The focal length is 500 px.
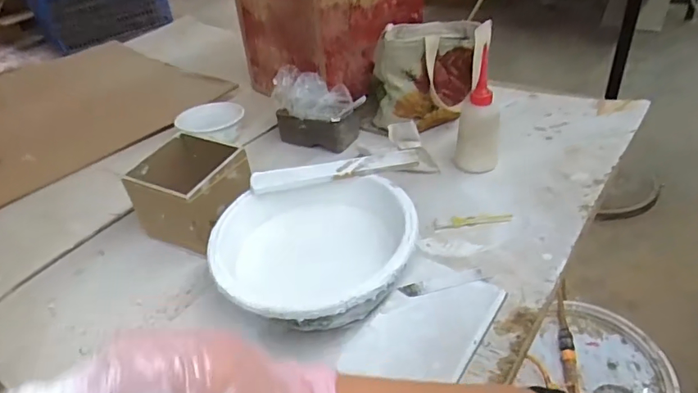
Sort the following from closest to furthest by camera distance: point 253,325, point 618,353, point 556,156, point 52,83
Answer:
point 253,325 < point 556,156 < point 618,353 < point 52,83

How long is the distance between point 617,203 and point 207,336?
1.581 metres

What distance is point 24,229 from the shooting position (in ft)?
2.363

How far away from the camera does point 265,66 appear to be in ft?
3.112

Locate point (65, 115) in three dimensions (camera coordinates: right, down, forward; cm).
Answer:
(-57.1, -16.3, 100.6)

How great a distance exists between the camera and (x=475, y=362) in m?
0.486

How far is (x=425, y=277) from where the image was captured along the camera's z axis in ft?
1.834

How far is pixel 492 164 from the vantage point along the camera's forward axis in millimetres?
734

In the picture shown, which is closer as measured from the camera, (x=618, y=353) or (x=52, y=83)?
(x=618, y=353)

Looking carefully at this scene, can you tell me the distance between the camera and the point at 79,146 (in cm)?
90.0

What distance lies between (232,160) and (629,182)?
1.343 metres

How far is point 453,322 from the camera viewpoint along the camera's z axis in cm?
51.2

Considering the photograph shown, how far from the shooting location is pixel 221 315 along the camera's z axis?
55.8 cm

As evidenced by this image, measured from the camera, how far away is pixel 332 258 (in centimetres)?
57.6

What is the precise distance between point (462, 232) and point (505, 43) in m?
1.791

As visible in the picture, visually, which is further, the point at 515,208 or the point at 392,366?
the point at 515,208

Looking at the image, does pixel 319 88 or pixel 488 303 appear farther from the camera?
pixel 319 88

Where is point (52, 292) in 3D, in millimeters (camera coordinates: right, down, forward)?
(-370, 120, 623)

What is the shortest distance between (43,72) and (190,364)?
47.76 inches

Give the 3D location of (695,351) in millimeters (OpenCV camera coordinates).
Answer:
(831, 373, 1192)

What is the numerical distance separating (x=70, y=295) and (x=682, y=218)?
4.340ft

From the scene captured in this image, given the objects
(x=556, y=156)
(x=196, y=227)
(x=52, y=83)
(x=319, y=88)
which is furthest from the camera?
(x=52, y=83)

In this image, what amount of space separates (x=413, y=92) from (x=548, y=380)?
543 mm
